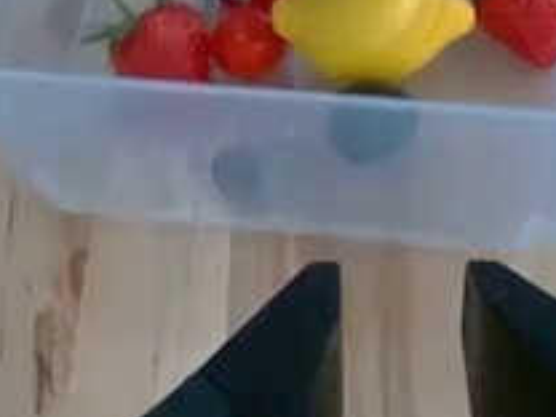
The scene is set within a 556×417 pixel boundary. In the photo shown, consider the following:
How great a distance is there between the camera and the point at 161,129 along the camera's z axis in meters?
0.221

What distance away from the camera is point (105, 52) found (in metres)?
0.311

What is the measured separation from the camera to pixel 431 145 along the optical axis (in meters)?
0.211

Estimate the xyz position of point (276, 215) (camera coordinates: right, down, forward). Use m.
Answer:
(0.000, 0.002, 0.261)

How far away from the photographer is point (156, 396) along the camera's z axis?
249 millimetres

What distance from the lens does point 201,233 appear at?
0.896 feet

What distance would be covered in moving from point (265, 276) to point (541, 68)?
11.8 cm

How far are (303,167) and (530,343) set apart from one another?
153 mm

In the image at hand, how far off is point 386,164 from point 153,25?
0.099 m

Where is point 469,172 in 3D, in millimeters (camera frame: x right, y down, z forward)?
(49, -9, 221)

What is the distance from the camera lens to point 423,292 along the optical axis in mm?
257

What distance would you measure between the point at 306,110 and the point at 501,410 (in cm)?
12.4

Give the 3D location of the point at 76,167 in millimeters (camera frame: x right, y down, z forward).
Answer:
(-56, -12, 249)

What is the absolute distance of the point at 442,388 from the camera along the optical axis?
24.3 cm

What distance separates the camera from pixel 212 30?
29.0 centimetres

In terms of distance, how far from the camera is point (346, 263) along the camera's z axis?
26.4 cm
